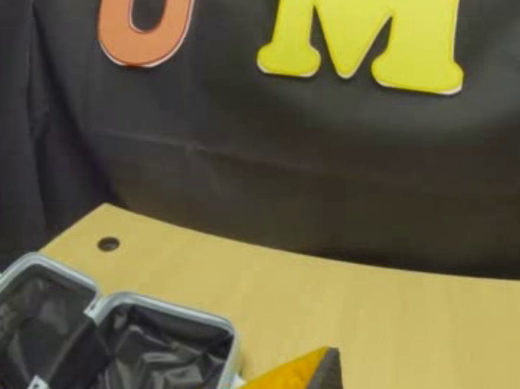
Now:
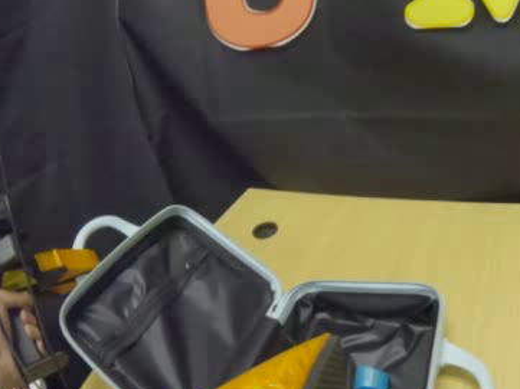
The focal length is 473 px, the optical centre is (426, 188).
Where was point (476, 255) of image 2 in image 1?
[292, 305]
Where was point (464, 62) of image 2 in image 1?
[306, 112]
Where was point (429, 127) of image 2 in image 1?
[266, 172]
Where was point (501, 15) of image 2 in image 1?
[345, 70]
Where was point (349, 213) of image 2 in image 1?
[176, 248]
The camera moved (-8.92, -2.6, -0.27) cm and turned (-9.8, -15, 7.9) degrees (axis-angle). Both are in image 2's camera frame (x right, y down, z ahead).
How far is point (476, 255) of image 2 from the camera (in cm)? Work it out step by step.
Match in image 1: (292, 305)
Lens distortion: too large to triangulate
Depth ≈ 77.9 cm
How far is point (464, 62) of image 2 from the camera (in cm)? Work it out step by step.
Match in image 1: (306, 112)
Lens distortion: too large to triangulate
Depth ≈ 78.7 cm
